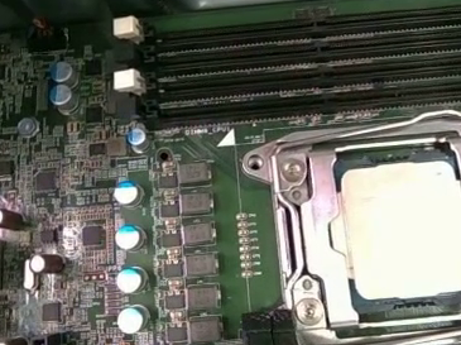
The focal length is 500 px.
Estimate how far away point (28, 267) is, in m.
0.161
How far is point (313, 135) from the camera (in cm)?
17.8
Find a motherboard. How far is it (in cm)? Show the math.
Location: (145, 212)
Edges: (271, 6), (301, 337)
Apparent span = sqrt((301 - 271)**2 + (337 - 6)**2) = 332 px
True span ~ 12.0 cm
Distance = focal length * true span / apparent span = 500 * 12.0 / 332 = 18.1 cm
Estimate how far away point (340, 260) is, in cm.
16.2
